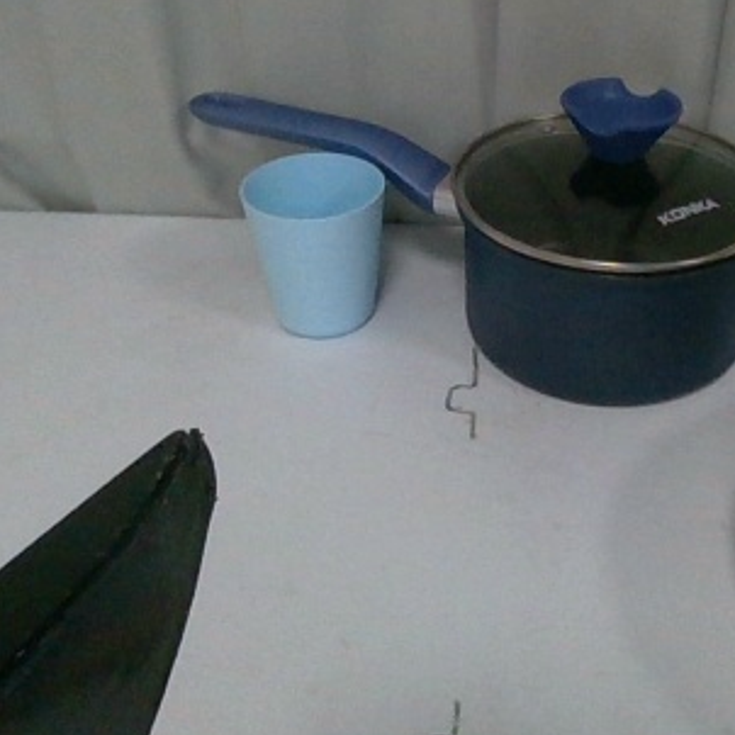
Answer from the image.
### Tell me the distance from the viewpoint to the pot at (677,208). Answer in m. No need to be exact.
0.48 meters

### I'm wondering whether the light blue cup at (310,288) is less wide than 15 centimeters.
Yes

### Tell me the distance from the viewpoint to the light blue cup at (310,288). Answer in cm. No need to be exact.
52 centimeters

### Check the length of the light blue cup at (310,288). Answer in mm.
103 millimeters

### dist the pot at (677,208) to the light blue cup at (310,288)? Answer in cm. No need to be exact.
20 centimeters

